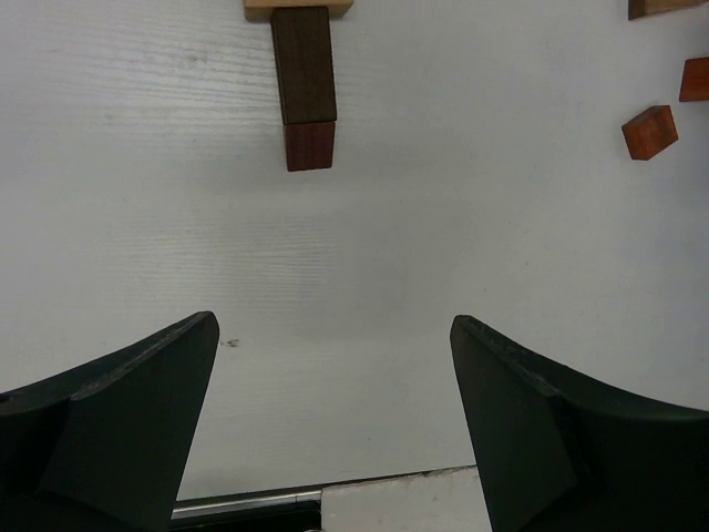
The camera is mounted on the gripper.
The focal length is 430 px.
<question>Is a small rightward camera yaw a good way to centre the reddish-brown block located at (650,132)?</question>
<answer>Yes.</answer>
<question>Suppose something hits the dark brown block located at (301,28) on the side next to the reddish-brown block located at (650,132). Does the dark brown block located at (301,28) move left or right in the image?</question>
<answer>Left.</answer>
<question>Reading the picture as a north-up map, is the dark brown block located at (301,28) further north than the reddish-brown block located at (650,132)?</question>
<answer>Yes.</answer>
